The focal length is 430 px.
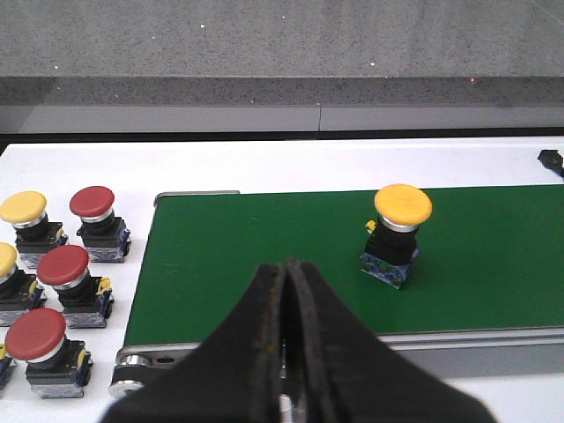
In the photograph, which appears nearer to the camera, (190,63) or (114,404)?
(114,404)

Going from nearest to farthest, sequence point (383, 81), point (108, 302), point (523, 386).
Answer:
1. point (523, 386)
2. point (108, 302)
3. point (383, 81)

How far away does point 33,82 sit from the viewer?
520 millimetres

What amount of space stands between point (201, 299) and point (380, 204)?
14.9cm

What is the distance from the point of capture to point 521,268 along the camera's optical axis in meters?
0.348

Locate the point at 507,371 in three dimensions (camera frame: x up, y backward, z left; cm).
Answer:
(-14.5, -35.2, -18.1)

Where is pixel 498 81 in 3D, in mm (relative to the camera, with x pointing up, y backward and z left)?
(136, -535, -265)

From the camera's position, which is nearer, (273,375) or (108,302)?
(273,375)

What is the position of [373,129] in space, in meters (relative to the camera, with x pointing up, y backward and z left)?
(0.085, -0.595, -0.124)

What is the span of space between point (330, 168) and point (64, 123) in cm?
35.1

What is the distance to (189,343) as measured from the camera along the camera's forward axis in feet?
0.974

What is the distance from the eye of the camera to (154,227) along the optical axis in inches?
14.83

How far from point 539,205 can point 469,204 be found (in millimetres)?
64

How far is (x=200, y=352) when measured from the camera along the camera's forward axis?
0.234 ft

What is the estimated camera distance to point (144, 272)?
1.123ft

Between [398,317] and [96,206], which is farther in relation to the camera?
[96,206]

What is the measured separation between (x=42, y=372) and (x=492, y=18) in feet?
2.400

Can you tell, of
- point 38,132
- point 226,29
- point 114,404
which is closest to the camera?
point 114,404

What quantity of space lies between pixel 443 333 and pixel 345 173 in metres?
0.266

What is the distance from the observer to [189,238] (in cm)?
36.8

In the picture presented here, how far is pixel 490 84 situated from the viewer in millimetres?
538

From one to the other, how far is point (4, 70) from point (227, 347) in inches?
22.83

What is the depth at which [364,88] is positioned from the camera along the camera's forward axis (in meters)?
0.538
